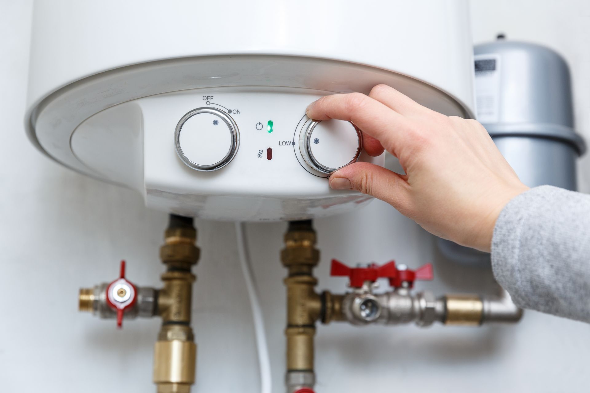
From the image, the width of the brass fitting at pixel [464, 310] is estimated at 1.2 in.
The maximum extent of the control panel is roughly 9.2 in.
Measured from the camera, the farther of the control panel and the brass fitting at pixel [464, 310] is the brass fitting.
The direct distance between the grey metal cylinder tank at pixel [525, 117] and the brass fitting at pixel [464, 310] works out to 7.9 in.
